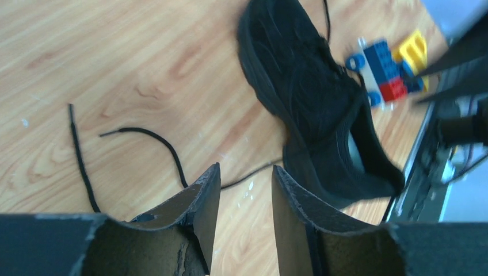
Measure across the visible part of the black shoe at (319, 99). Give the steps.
True size ≈ 9.4 cm
Edge pixels: (279, 117), (356, 83)
Size in pixels = √((356 − 279)² + (117 − 83)²) = 84 px
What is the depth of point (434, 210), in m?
0.446
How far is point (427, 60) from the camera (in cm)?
49.3
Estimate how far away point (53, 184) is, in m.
0.209
